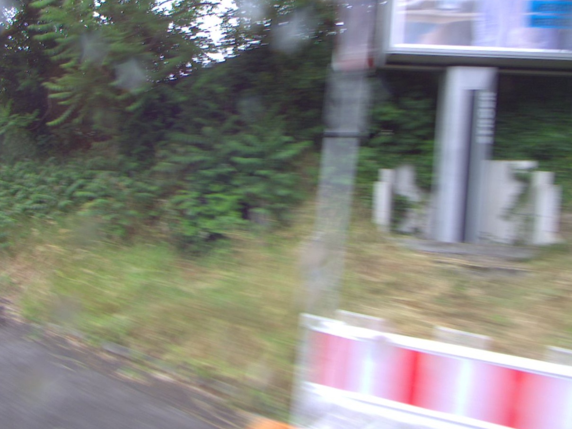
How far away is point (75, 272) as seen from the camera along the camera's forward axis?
5769 millimetres

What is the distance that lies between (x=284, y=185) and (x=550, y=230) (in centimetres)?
362

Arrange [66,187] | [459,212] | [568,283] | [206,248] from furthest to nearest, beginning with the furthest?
[66,187] > [206,248] > [459,212] > [568,283]

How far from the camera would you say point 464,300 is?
5669mm

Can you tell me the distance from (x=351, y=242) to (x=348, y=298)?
1395 millimetres

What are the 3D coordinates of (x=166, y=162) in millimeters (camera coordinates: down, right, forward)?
(-951, -2275, 8660)

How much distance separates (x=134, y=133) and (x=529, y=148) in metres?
7.65

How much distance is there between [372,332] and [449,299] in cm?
140

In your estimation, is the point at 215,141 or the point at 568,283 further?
the point at 215,141

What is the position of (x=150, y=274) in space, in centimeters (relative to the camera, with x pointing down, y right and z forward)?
(65, -153, 510)

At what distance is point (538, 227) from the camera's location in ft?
22.5

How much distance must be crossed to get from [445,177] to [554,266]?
5.84ft

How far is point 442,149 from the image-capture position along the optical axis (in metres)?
7.36

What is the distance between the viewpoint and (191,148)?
8.90 metres

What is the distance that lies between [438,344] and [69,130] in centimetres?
990

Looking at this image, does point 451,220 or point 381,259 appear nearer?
point 381,259

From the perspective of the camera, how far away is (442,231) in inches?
276

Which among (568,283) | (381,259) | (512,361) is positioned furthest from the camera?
(381,259)

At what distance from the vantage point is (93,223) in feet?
24.8

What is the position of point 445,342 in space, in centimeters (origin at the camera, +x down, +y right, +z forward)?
(118, 151, 465)

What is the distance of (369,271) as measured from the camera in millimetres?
6171

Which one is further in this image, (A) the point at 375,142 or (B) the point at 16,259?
(A) the point at 375,142

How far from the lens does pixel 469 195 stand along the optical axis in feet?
22.5
